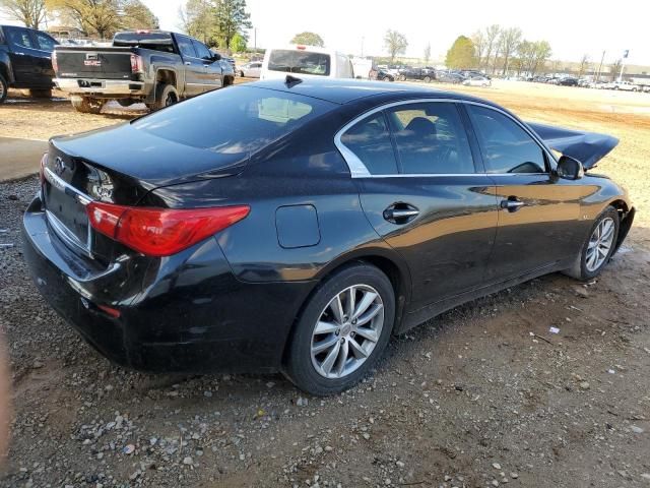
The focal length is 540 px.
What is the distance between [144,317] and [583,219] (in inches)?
143

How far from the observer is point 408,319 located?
3.27m

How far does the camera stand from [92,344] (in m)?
2.46

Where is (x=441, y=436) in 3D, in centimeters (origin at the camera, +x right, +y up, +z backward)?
(59, -98, -273)

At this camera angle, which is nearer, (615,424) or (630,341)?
(615,424)

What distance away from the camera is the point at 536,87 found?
180 feet

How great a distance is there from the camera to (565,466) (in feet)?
8.54

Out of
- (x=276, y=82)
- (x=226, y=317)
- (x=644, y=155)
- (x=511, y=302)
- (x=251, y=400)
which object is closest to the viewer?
(x=226, y=317)

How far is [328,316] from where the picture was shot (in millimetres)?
2820

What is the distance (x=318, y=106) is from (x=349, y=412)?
1.67 meters

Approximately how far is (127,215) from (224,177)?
446 millimetres

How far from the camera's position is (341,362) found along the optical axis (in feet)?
9.59

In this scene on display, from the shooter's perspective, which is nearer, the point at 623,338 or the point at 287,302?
the point at 287,302

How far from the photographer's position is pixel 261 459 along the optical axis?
247 cm

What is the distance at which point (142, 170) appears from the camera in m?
2.39

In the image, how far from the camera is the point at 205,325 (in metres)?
2.36

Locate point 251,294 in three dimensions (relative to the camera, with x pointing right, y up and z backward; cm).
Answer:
(-33, -23, -241)

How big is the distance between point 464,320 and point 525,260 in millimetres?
638

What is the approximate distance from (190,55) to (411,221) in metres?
11.9

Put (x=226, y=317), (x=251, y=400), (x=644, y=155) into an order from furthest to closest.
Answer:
(x=644, y=155) → (x=251, y=400) → (x=226, y=317)

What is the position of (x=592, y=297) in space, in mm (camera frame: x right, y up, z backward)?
(2307, -460, -4633)

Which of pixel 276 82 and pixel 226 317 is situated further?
pixel 276 82

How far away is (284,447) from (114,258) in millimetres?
1179
